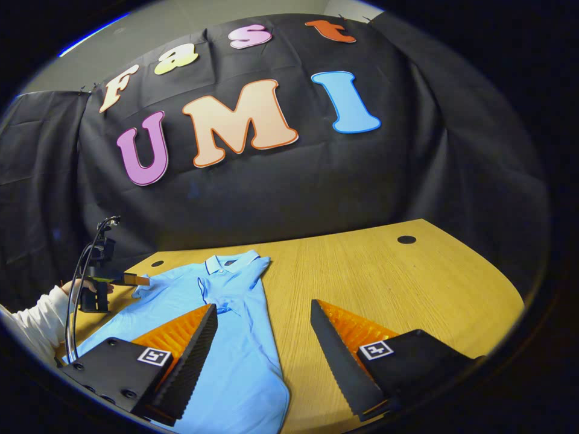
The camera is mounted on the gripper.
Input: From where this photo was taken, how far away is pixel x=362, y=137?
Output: 0.544 m
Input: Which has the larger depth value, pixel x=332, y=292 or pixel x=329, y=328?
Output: Pixel x=332, y=292
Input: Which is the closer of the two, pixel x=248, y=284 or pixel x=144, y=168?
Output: Pixel x=248, y=284
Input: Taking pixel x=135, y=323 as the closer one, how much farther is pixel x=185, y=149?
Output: 0.323 m
